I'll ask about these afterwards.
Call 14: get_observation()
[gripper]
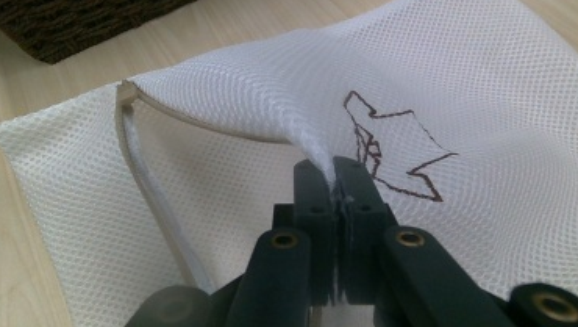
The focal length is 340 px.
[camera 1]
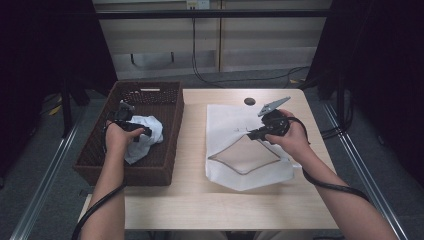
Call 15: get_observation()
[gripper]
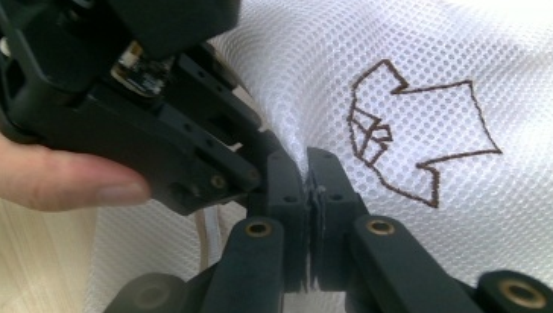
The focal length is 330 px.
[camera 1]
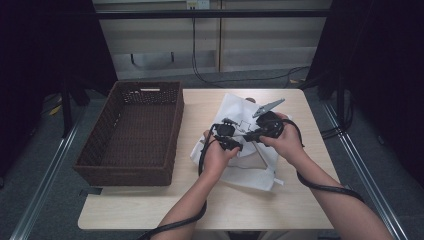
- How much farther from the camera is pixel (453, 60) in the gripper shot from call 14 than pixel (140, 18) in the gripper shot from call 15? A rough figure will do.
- 19 cm
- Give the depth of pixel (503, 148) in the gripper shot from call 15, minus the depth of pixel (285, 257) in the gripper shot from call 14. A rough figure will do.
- 8 cm
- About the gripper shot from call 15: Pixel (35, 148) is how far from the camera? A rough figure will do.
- About 8 cm
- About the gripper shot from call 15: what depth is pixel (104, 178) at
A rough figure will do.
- About 8 cm
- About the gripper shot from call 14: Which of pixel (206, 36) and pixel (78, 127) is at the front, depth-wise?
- Pixel (78, 127)
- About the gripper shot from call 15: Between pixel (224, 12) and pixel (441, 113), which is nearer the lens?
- Pixel (224, 12)
